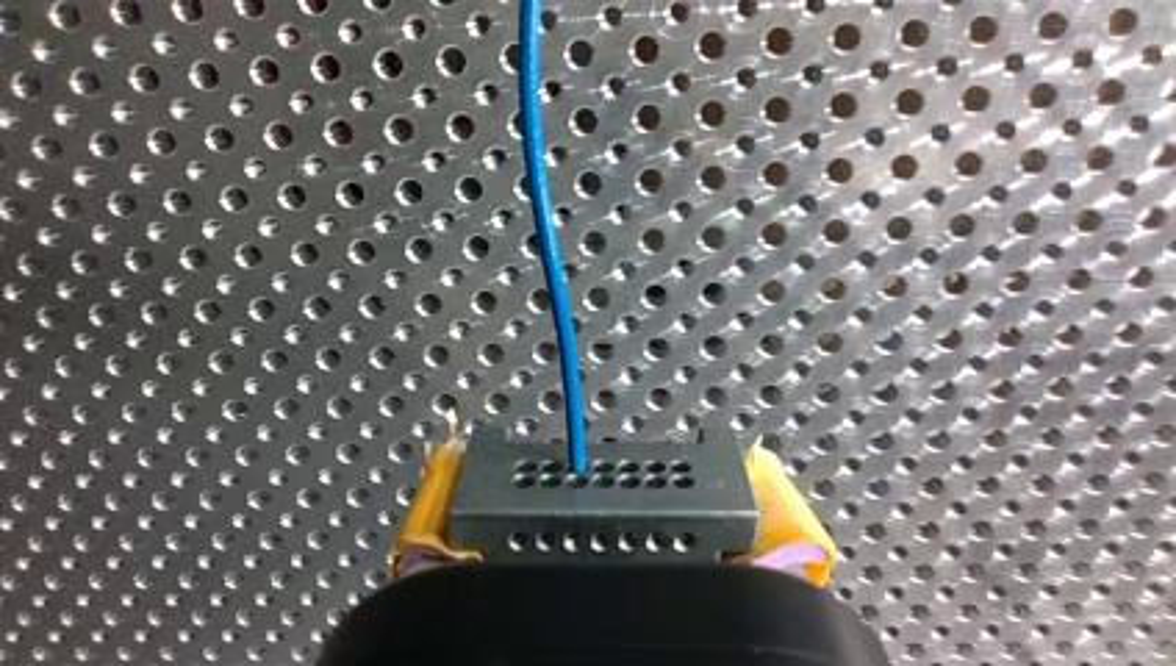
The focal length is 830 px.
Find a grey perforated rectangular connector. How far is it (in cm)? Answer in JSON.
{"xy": [658, 506], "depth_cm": 10.9}
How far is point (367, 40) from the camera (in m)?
0.260
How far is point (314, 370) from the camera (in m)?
0.309
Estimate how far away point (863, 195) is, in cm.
27.6
